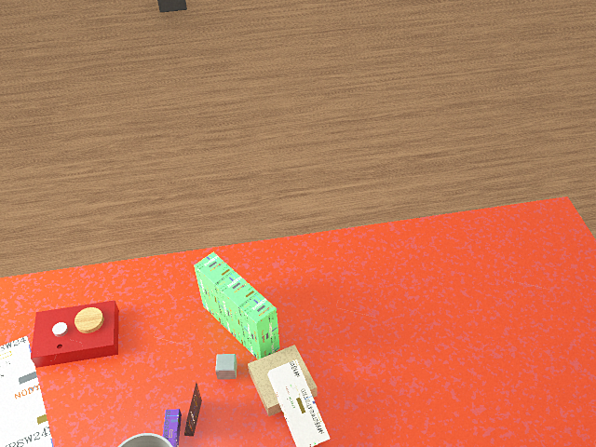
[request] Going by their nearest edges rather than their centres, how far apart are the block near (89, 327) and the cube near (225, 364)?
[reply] 6.4 inches
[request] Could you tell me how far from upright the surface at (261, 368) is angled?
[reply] 90 degrees
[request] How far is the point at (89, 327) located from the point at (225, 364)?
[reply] 8.9 inches
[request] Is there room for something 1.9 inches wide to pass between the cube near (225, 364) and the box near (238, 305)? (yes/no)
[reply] No
